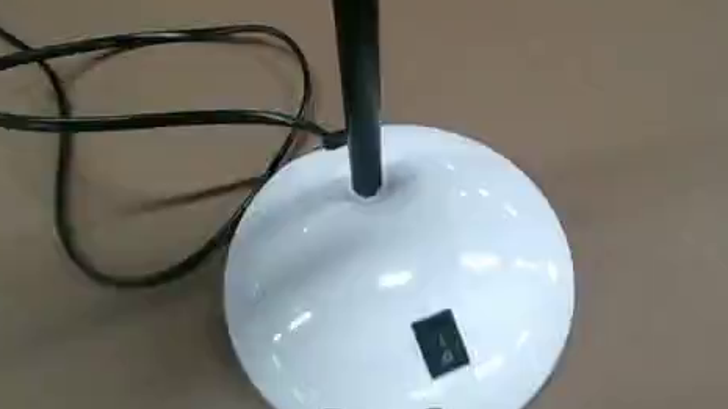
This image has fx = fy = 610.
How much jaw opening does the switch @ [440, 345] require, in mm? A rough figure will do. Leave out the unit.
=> 16
